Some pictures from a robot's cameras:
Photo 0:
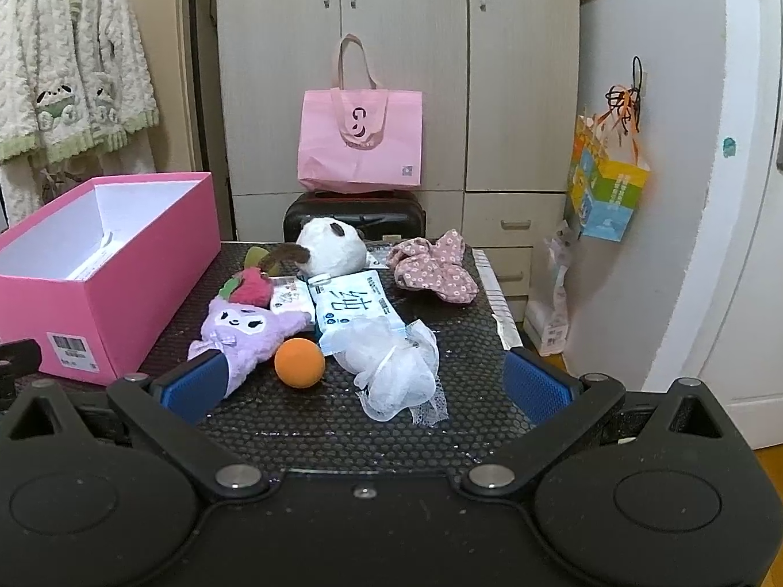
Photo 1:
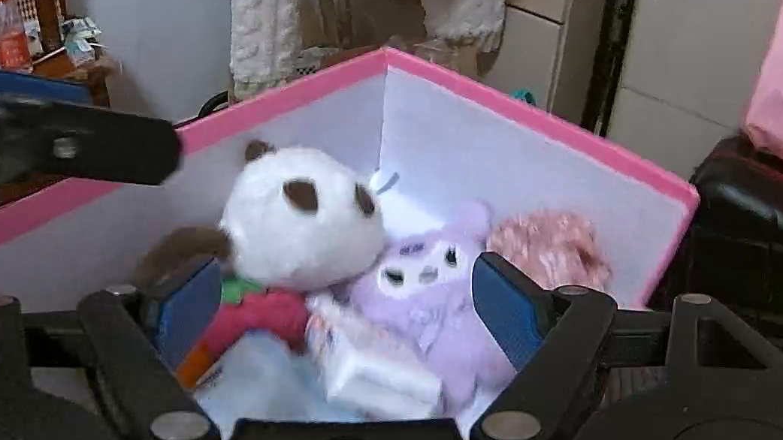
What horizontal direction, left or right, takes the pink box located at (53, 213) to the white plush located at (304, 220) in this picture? right
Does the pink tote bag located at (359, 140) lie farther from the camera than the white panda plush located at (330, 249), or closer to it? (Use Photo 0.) farther
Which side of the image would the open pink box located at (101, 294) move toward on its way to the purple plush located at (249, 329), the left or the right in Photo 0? right
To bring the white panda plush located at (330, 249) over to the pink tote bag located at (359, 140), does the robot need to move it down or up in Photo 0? up
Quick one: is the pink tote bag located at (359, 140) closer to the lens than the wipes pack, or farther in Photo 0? farther
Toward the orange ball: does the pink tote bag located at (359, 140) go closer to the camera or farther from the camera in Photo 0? closer
